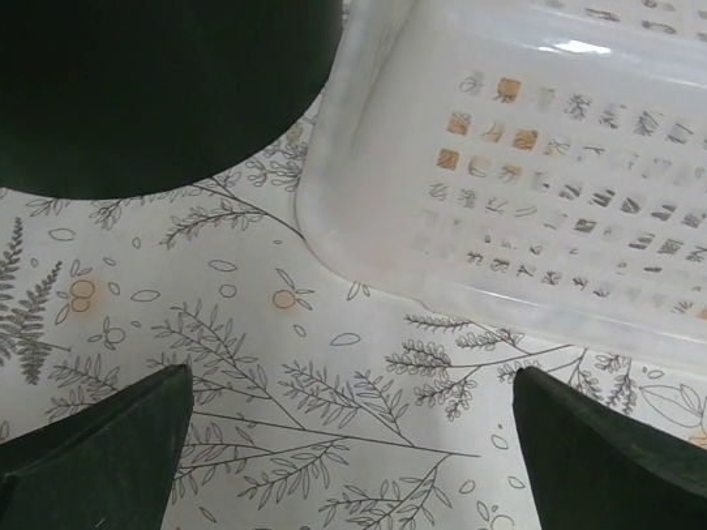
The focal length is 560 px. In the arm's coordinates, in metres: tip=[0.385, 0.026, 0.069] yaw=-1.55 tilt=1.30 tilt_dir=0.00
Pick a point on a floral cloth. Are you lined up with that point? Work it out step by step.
Floral cloth: pixel (350, 509)
Going straight down, the gripper lands at: (343, 427)
Error right in the image ≈ 0.002 m
Error up in the image ≈ -0.028 m
Image right, in the arm's axes = (cos(yaw), sin(yaw)) = (cos(-1.55), sin(-1.55)) = (0.021, -1.000)
Image up, in the arm's axes = (-sin(yaw), cos(yaw)) = (1.000, 0.021)
Move = error right × image right + error up × image up = 0.002 × (0.021, -1.000) + (-0.028) × (1.000, 0.021) = (-0.028, -0.003) m
Target = tip + move = (0.385, 0.026) + (-0.028, -0.003) = (0.357, 0.023) m
Distance to move = √((-0.028)² + (-0.003)²) = 0.028 m
Lined up (within 0.02 m)? 0.028 ≥ 0.02, so no
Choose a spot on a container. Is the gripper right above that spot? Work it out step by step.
Container: pixel (622, 187)
Going straight down, the gripper lands at: (343, 427)
Error right in the image ≈ 0.084 m
Error up in the image ≈ 0.064 m
Image right, in the arm's axes = (cos(yaw), sin(yaw)) = (cos(-1.55), sin(-1.55)) = (0.021, -1.000)
Image up, in the arm's axes = (-sin(yaw), cos(yaw)) = (1.000, 0.021)
Move = error right × image right + error up × image up = 0.084 × (0.021, -1.000) + 0.064 × (1.000, 0.021) = (0.066, -0.083) m
Target = tip + move = (0.385, 0.026) + (0.066, -0.083) = (0.451, -0.057) m
Distance to move = √(0.066² + (-0.083)²) = 0.106 m
Lined up (within 0.02 m)? 0.106 ≥ 0.02, so no
